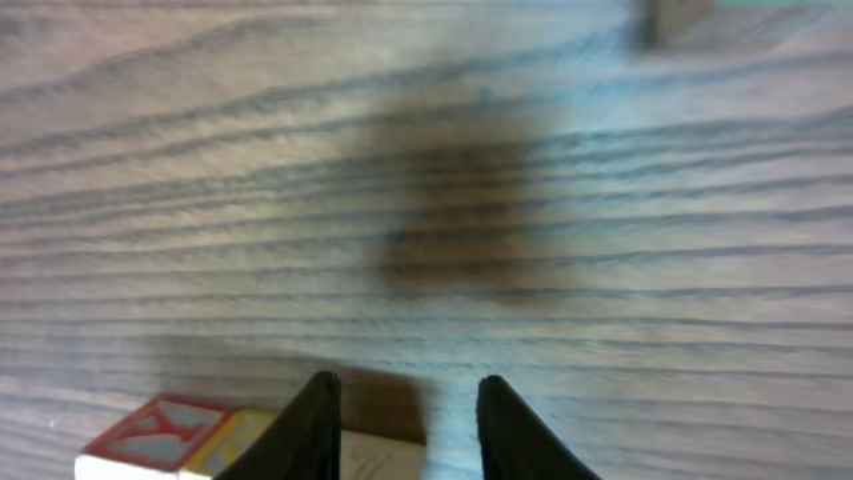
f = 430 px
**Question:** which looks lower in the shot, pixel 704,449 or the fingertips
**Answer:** pixel 704,449

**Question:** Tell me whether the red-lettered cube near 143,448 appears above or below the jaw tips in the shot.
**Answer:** below

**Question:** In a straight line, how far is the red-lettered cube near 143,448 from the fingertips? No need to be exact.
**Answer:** 8 centimetres

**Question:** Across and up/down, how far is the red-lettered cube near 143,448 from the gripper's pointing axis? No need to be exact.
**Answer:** left by 8 centimetres, down by 3 centimetres

